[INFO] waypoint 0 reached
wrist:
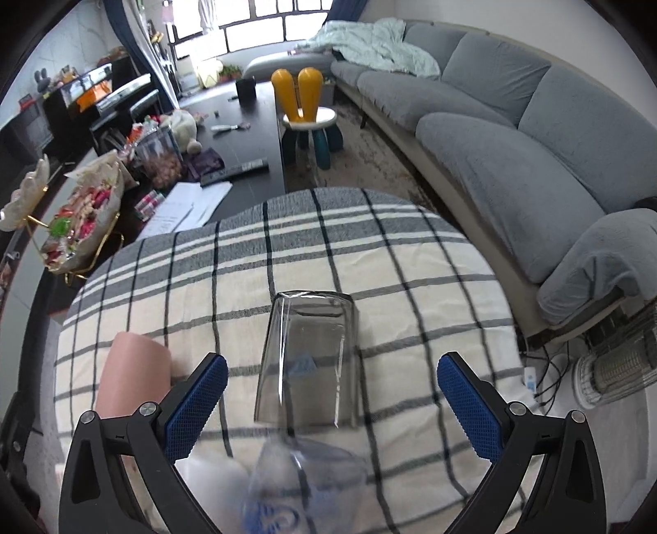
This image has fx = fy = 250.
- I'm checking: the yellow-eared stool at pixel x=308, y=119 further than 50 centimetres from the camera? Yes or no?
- Yes
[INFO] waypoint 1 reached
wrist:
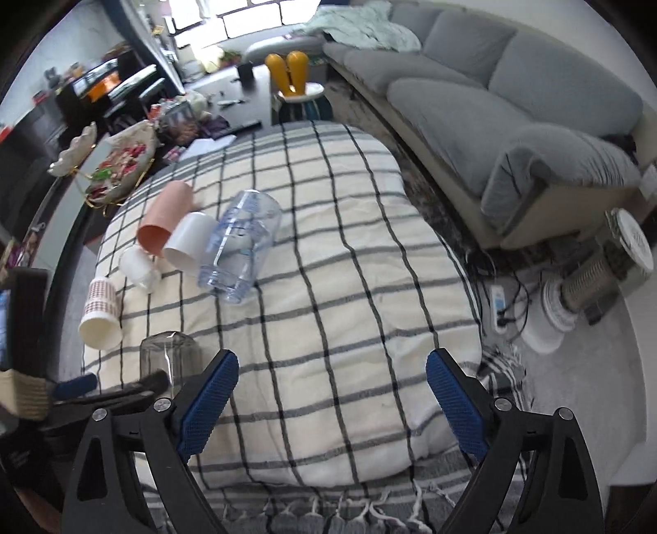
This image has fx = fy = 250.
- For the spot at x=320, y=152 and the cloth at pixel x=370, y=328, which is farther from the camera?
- The spot at x=320, y=152
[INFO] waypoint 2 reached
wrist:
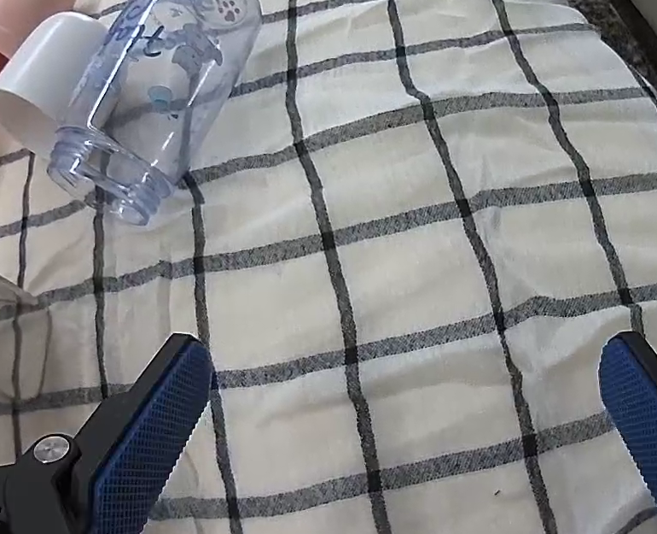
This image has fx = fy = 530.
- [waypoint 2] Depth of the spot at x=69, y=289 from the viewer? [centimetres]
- 24.0 centimetres
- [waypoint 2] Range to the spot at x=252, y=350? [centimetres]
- 21.4 centimetres
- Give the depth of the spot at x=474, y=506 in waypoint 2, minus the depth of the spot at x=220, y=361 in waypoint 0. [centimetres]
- 7.6 centimetres
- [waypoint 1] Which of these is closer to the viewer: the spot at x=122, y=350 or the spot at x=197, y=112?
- The spot at x=122, y=350
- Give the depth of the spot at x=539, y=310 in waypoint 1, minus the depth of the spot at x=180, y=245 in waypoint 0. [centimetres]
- 35.0 centimetres
